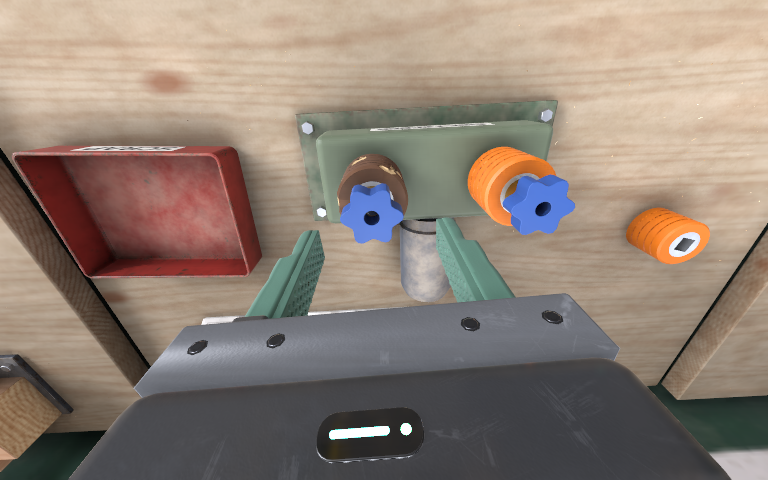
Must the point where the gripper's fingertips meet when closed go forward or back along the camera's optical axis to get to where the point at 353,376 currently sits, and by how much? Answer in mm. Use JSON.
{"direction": "back", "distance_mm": 102}

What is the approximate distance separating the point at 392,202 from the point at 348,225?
0.035m

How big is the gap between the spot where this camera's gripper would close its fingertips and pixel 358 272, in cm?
23.5

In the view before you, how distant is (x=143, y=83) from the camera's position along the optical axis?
0.276 m

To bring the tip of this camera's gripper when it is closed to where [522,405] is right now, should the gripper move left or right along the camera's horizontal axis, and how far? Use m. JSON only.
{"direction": "right", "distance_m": 0.029}

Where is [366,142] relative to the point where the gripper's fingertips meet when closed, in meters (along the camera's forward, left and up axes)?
(0.085, 0.013, 0.089)

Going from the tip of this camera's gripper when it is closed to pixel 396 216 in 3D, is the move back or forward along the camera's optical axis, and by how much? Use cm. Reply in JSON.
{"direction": "forward", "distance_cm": 2.5}

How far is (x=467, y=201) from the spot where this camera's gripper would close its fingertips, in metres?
0.150

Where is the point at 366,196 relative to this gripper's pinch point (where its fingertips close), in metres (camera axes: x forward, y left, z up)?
(0.017, 0.009, 0.028)

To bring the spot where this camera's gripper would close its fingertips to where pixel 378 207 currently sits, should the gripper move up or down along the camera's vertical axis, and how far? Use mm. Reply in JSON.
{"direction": "up", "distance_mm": 21}

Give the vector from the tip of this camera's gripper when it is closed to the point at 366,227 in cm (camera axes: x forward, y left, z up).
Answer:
(2.8, 0.9, 0.8)

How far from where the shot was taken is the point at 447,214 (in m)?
0.285

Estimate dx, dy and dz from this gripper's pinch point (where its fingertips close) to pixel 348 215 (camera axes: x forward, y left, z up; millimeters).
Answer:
(24, 21, 16)

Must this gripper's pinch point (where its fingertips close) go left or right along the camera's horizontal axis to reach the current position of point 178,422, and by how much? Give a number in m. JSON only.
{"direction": "left", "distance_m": 0.037}

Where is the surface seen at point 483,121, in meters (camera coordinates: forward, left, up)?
(0.293, -0.108, 0.128)

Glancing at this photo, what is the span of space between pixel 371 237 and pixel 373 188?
0.115ft

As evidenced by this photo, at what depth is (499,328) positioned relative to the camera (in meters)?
0.067

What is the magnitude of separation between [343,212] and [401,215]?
41 mm

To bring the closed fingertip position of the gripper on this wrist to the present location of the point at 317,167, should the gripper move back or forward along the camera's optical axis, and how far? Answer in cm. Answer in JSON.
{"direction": "forward", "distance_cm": 14.8}

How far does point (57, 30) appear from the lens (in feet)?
0.833
